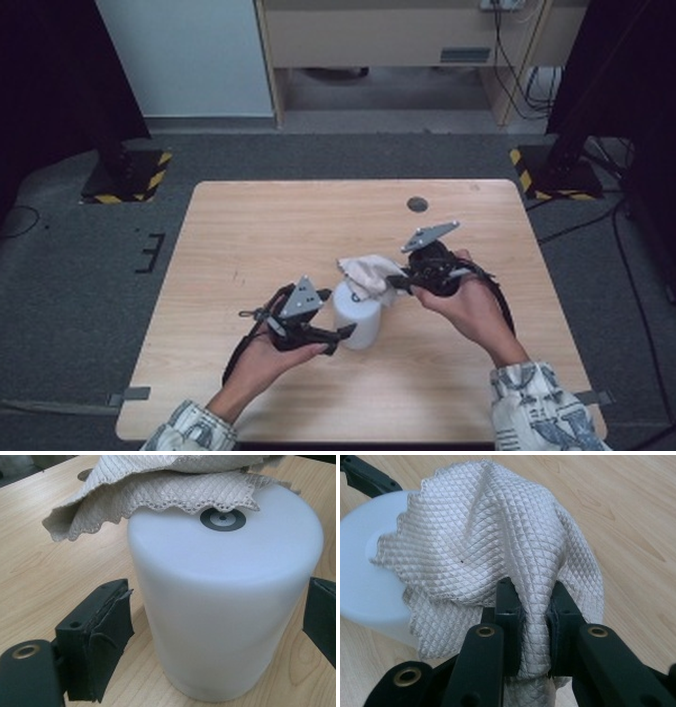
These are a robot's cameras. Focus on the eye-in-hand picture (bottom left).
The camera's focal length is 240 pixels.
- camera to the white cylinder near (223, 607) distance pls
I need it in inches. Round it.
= 3
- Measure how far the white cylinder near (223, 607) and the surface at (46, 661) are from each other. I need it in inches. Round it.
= 2
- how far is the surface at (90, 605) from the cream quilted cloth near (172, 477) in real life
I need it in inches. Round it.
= 2
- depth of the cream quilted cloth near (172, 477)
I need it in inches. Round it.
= 3
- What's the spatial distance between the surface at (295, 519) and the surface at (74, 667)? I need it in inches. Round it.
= 3
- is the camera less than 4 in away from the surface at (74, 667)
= yes
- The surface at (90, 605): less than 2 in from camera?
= no
